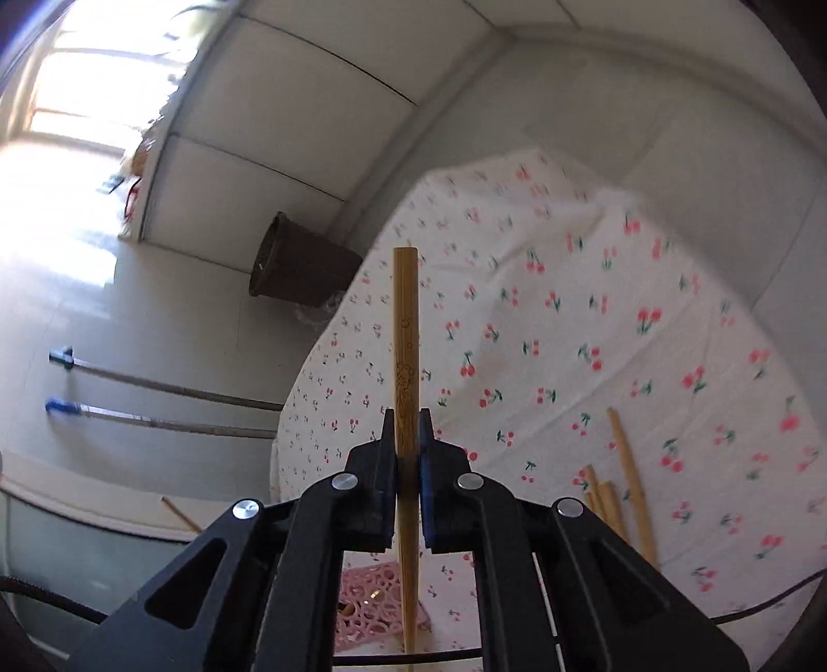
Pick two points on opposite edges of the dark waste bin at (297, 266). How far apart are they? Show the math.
True span ≈ 21.2 cm
Edge pixels: (284, 300), (320, 236)
Span in pixels = √((320 − 284)² + (300 − 236)²) = 73 px
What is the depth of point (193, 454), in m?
0.546
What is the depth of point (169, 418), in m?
0.555
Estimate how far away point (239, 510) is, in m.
0.063
